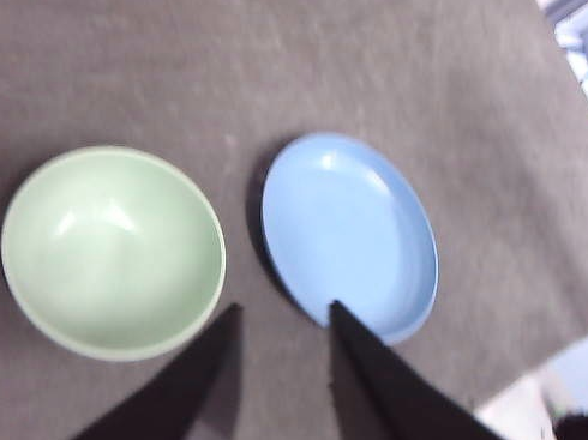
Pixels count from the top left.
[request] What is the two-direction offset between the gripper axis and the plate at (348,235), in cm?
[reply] right by 5.7 centimetres; down by 15.1 centimetres
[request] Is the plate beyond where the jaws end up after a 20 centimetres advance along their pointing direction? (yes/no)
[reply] yes
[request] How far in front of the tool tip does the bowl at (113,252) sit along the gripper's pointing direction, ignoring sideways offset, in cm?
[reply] 23.5 centimetres
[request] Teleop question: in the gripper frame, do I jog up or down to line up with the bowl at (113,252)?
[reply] down
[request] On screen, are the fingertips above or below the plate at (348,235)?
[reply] below
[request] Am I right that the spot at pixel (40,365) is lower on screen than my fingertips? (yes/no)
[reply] yes
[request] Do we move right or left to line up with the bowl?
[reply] left
